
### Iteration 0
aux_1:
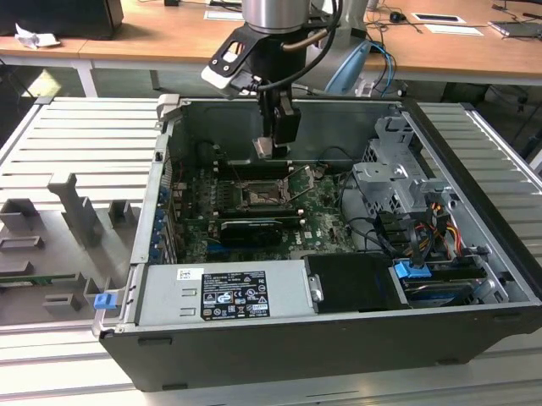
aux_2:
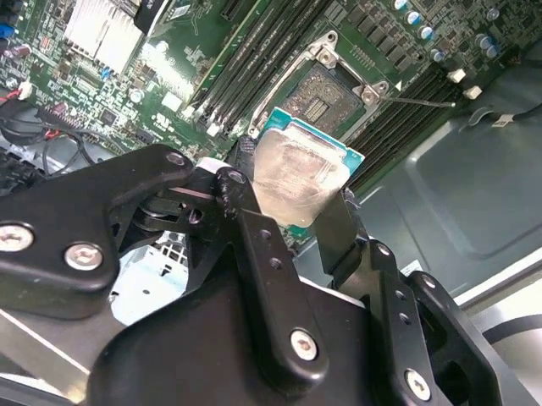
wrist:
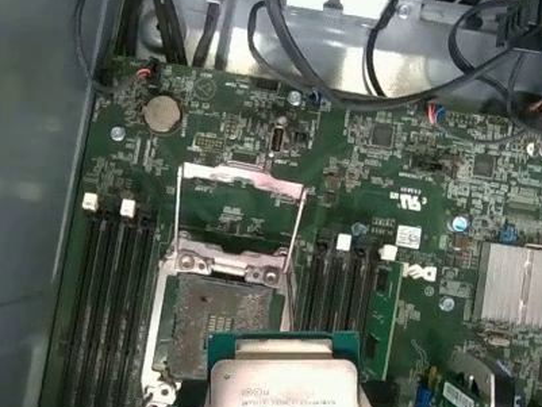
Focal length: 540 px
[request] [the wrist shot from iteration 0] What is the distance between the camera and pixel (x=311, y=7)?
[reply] 22.0 cm
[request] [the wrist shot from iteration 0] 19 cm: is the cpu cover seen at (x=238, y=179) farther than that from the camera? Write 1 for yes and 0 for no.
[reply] 1

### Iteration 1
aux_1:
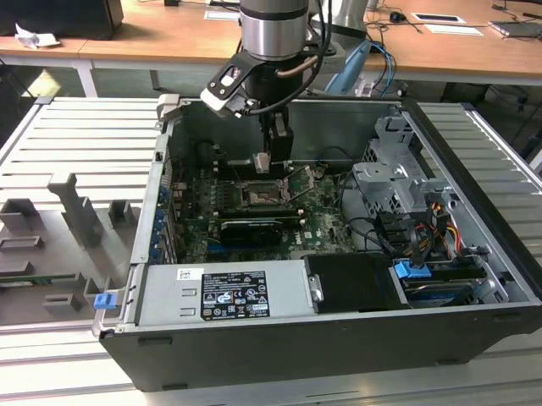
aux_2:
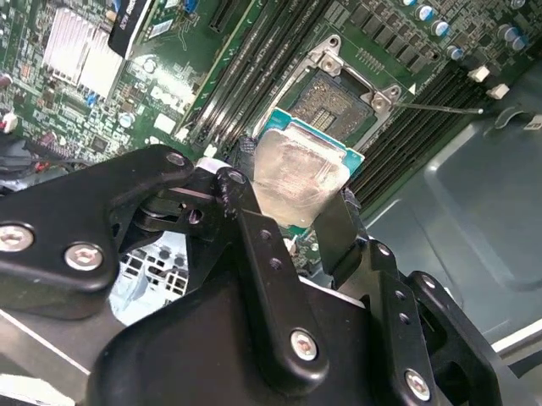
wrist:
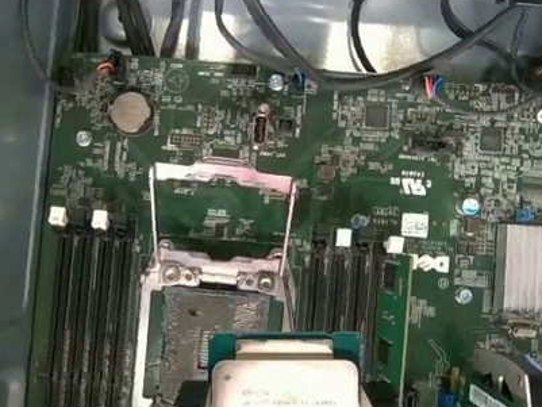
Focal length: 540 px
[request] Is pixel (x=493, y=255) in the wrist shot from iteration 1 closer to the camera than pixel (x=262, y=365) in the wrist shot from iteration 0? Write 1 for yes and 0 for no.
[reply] 0
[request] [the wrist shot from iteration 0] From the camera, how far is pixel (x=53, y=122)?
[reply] 25.4 cm
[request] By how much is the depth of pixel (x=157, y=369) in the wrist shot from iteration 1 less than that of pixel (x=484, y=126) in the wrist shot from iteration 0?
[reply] 4.0 cm
